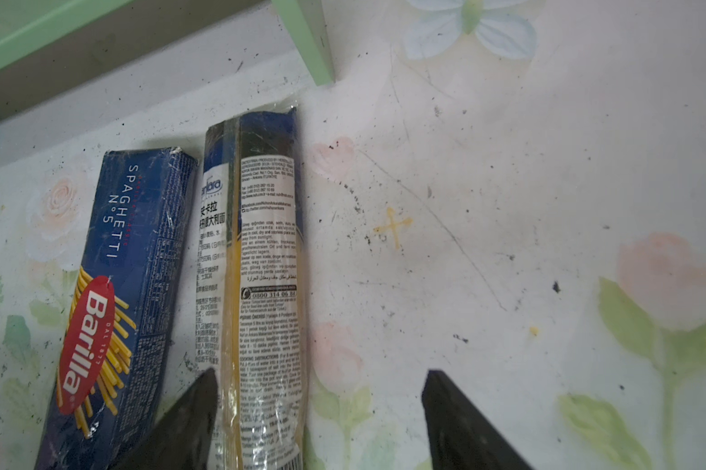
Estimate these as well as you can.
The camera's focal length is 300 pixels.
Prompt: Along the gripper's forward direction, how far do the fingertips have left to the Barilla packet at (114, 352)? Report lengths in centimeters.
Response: 8.4 cm.

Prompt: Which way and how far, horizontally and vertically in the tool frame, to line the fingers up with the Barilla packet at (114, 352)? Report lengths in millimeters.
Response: Left 147 mm; down 88 mm.

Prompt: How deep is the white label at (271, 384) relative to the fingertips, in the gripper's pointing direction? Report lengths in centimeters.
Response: 5.4 cm.

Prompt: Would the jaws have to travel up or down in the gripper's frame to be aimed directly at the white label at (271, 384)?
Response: Down.

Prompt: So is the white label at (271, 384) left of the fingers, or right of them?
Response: Left.

